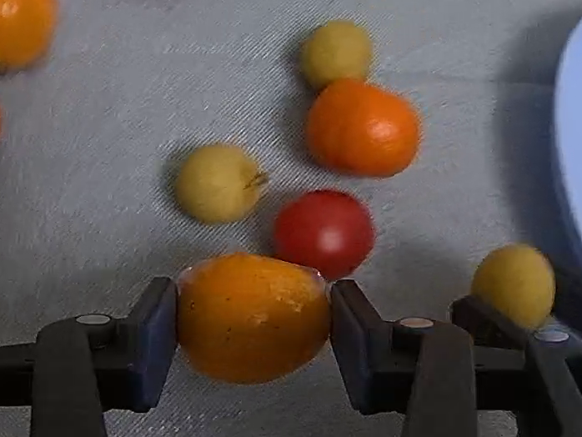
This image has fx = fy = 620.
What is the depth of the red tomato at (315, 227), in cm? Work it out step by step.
Physical span ≈ 3.3 cm
Opposite edges: (279, 211), (371, 252)
Apparent span = sqrt((371 - 279)^2 + (252 - 211)^2) = 101 px
Depth = focal length * physical span / apparent span = 620 * 3.3 / 101 = 20.3 cm
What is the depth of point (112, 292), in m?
0.195
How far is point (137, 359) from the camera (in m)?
0.101
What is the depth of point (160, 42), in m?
0.235
